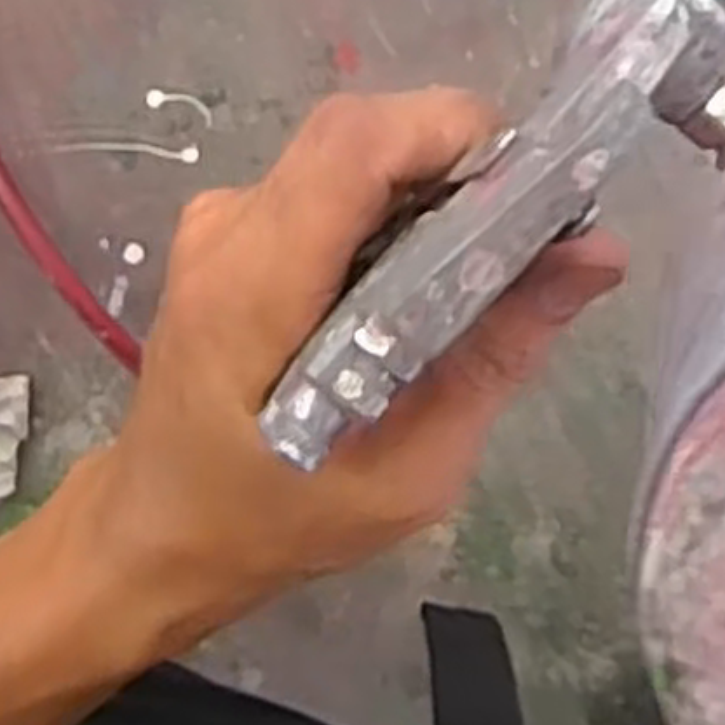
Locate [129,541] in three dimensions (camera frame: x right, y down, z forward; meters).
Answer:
(-0.054, 0.041, 0.310)

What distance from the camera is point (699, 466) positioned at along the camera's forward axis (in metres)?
0.144

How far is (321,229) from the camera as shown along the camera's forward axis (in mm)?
259

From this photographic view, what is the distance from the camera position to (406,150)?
0.257 m

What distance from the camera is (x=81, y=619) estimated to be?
0.310 meters

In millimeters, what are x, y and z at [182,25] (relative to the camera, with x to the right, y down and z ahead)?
(-94, -176, 675)

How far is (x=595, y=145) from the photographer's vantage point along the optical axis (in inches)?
8.22

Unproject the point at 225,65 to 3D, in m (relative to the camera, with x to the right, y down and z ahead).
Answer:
(-0.071, -0.155, 0.678)

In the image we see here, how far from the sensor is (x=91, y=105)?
0.687 m

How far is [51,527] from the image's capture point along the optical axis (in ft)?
1.084

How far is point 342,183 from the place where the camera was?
25.6cm

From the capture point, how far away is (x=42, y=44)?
68.0cm
